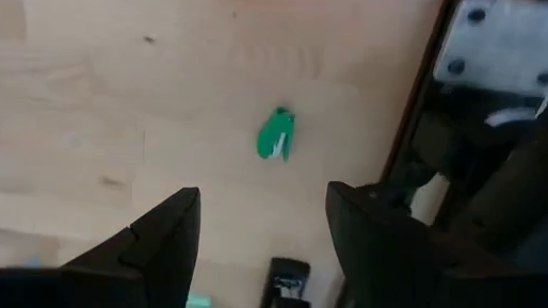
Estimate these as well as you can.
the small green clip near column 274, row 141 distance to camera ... 26cm
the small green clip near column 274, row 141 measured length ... 4cm
